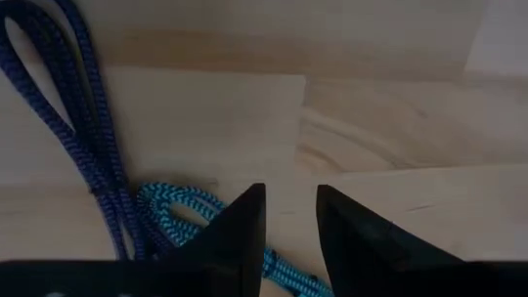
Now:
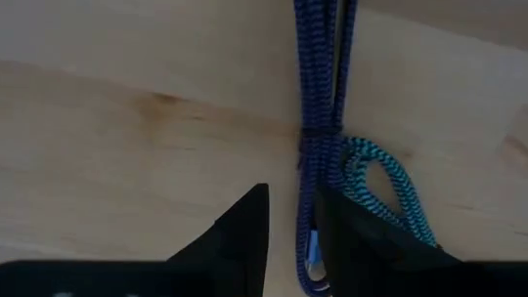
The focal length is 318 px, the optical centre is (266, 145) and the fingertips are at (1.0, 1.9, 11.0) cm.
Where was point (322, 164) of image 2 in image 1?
[118, 217]
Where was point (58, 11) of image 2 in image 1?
out of view
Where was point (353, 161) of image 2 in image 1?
[153, 205]
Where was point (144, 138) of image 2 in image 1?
out of view
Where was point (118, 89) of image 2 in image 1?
out of view
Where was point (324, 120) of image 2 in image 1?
[100, 180]
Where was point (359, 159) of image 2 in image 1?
[157, 203]
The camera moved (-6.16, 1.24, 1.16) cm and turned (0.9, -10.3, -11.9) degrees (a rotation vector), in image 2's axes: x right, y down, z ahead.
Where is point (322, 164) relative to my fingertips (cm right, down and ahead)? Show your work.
Same point in image 1: (118, 217)
Lens distortion: small
Without the rotation = (118, 217) rotated by (-0.9, 10.3, 11.9) degrees = (171, 193)
Parallax in x = 171 - 322 = -151 px
Pixels from centre = 171 - 266 = -95 px
Depth = (focal length * move right - pixels from centre * move ahead) / parallax = (318 * (-6.16) - (-95) * 1.16) / (-151) = (-1958.88 - (-110.2)) / (-151) = -1848.68 / (-151) = 12.2 cm
Right of the camera = (x - centre x) * depth / focal length = (322 - 266) * 12.2 / 318 = 2.1 cm
Down from the camera = (y - centre y) * depth / focal length = (164 - 145) * 12.2 / 318 = 0.7 cm
From the fingertips = (right, down, depth) - fingertips = (2.1, 0.7, 12.2) - (1.0, 1.9, 11.0) = (1.1, -1.2, 1.2) cm
If I closed now, would that point be between the fingertips? no
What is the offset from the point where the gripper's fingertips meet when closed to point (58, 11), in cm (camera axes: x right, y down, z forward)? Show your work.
Same point in image 1: out of view, so can't triangulate
Depth by eye ≈ 11.2 cm
Right of the camera = (x - centre x) * depth / focal length = (58 - 266) * 11.2 / 318 = -7.3 cm
Down from the camera = (y - centre y) * depth / focal length = (11 - 145) * 11.2 / 318 = -4.7 cm
From the fingertips = (right, down, depth) - fingertips = (-7.3, -4.7, 11.2) - (1.0, 1.9, 11.0) = (-8.3, -6.6, 0.2) cm
If I closed now, would that point be between the fingertips? no
